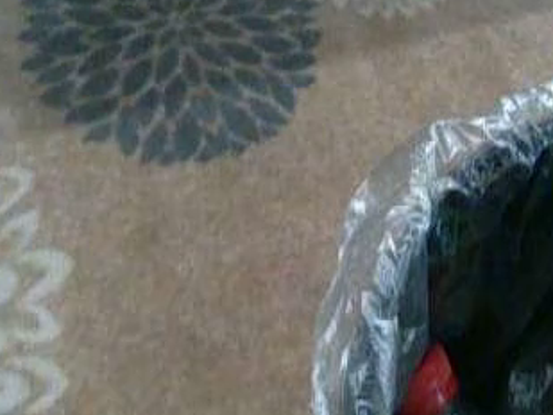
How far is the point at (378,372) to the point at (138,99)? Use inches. 22.8in.
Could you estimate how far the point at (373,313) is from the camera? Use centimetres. 16.4cm.
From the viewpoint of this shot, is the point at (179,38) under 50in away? Yes.
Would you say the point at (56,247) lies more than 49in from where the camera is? No.
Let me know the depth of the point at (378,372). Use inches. 6.3in.
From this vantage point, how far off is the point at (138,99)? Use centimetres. 69.3cm.
